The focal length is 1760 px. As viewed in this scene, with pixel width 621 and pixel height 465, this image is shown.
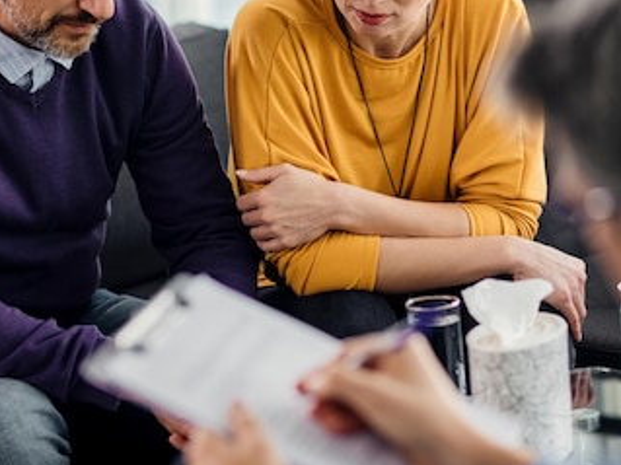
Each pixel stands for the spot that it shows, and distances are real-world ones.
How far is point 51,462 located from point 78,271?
382 millimetres

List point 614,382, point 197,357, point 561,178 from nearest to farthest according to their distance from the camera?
point 561,178
point 197,357
point 614,382

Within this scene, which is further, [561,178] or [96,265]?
[96,265]

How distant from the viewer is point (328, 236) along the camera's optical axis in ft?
7.84

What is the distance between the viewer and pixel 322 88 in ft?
8.09

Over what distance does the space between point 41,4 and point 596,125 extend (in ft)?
4.38

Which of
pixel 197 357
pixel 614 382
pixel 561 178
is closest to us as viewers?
pixel 561 178

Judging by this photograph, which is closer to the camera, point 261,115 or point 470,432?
point 470,432

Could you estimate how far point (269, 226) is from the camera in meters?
2.37

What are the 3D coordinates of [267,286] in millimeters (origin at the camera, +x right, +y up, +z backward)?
(-62, -79, -2554)

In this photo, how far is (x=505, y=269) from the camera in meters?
2.40

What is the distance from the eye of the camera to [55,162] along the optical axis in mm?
2353

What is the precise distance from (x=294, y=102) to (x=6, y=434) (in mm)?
636

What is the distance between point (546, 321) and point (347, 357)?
0.63m

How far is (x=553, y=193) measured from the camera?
9.15ft

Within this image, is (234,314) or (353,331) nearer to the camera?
(234,314)

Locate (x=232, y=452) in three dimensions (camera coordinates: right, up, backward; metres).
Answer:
(-0.05, -0.15, -1.22)

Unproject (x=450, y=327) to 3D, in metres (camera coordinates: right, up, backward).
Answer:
(0.16, -0.11, -2.06)

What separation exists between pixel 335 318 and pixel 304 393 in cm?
101

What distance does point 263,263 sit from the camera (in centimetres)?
254

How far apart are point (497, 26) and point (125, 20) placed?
0.53 meters

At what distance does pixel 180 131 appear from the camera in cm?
247

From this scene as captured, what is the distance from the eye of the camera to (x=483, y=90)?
98.0 inches
